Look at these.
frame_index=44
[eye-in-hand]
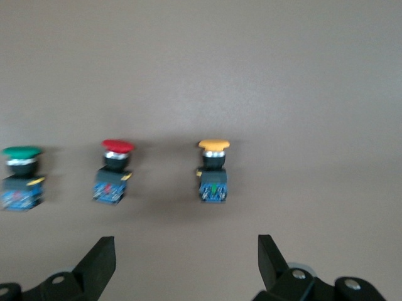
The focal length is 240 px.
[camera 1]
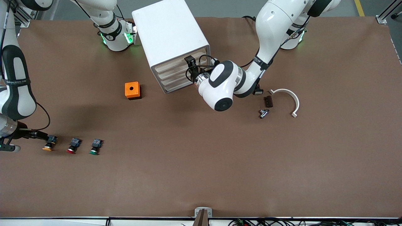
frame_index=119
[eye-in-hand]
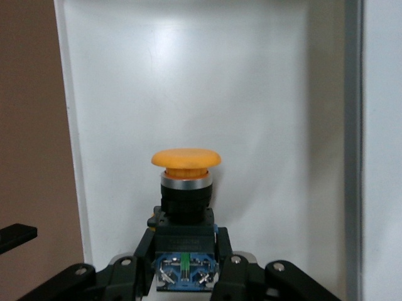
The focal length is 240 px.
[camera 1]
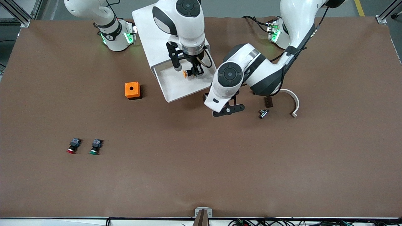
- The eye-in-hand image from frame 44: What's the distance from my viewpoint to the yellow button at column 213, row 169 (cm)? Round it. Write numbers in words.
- Thirty-two centimetres
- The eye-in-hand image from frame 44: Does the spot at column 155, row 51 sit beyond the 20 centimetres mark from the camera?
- Yes
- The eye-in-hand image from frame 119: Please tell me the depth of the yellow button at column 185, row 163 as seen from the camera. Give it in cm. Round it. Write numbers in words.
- Fifteen centimetres
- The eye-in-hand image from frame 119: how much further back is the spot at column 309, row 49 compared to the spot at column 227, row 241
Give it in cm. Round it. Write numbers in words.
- Seven centimetres
